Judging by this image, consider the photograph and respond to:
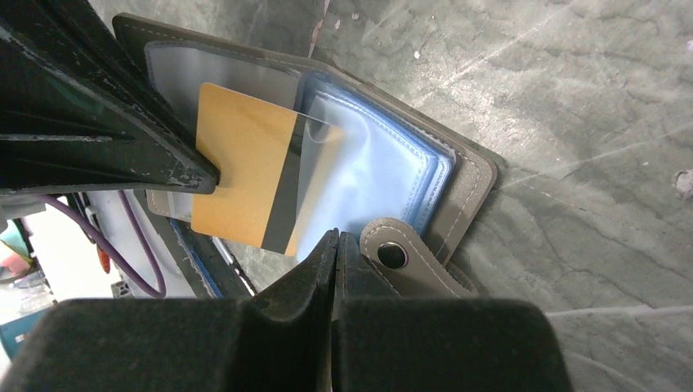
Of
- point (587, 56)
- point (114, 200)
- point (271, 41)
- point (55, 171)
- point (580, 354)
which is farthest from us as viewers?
point (114, 200)

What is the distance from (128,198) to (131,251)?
141mm

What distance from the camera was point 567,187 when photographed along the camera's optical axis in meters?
0.092

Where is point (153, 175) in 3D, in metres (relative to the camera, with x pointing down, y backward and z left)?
(-0.007, -0.141, 0.080)

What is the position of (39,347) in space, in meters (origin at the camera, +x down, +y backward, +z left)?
(0.013, -0.031, 0.027)

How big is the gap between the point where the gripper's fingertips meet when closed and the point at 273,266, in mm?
93

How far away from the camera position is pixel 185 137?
0.457ft

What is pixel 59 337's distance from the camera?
3.1 centimetres

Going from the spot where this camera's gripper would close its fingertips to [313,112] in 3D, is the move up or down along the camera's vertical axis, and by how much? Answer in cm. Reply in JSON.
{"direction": "up", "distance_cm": 5.1}

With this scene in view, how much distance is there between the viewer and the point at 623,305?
9.1cm

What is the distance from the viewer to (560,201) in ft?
0.309

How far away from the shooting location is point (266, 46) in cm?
16.2

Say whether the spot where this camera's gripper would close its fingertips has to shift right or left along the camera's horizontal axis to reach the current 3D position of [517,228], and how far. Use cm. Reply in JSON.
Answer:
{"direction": "right", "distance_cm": 5.5}

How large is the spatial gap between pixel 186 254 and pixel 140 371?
341 mm

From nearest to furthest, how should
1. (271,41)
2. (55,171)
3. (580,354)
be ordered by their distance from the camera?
(580,354) → (55,171) → (271,41)

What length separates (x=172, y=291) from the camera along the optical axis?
1.391 feet

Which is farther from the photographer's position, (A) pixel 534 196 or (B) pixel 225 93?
(B) pixel 225 93

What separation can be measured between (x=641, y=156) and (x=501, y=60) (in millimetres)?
40

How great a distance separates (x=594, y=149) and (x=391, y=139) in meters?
0.057

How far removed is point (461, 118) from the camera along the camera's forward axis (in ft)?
0.350

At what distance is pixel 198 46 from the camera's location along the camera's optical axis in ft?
0.443

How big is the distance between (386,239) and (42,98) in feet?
0.396

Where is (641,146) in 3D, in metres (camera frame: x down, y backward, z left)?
(-0.011, -0.079, -0.065)

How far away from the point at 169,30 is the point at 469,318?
0.490 ft

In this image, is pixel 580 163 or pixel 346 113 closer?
pixel 580 163

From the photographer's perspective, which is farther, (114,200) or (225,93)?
(114,200)

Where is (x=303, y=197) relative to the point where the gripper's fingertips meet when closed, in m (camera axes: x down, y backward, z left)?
(-0.017, -0.009, 0.016)
